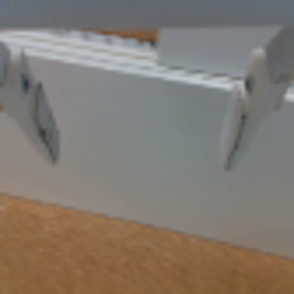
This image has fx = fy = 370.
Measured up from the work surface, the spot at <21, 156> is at 7.1 centimetres.
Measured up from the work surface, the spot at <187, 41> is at 27.3 centimetres.
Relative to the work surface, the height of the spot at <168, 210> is 2.7 centimetres.
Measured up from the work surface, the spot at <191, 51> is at 26.3 centimetres.
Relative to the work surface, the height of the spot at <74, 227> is 0.0 centimetres.
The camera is 42.9 centimetres above the work surface.
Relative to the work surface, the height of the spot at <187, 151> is 13.9 centimetres.
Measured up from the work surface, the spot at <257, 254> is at 0.0 centimetres.
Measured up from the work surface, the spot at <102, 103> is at 18.4 centimetres.
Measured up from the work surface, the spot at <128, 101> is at 19.4 centimetres.
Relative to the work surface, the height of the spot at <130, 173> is 8.2 centimetres.
